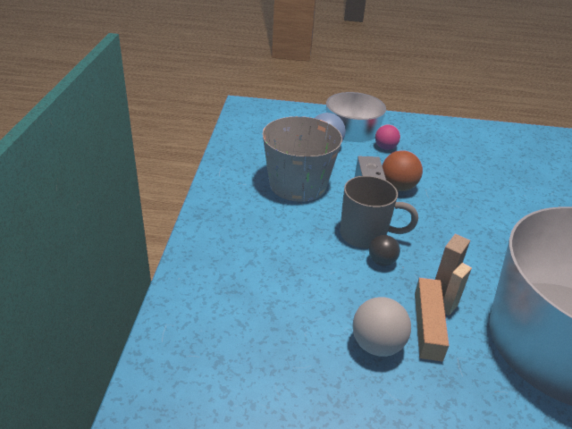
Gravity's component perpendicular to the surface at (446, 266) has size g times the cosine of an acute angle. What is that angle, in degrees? 90
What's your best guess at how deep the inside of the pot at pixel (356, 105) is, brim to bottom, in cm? 5
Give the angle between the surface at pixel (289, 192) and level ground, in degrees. 80
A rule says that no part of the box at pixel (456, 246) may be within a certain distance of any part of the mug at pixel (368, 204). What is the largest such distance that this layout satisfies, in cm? 7
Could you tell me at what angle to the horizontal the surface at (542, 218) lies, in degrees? 85
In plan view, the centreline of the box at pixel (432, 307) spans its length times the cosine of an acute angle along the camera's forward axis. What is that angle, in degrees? 5
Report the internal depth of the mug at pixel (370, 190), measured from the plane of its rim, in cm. 7
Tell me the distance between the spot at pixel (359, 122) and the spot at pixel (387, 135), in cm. 6
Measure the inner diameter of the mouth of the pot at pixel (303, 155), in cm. 12
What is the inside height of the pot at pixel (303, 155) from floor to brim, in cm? 9
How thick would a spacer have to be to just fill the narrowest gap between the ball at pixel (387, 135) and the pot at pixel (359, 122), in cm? 1
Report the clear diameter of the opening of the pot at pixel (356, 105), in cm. 11
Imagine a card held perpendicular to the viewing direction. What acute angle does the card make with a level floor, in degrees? 52
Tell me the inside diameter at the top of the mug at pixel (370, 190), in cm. 7
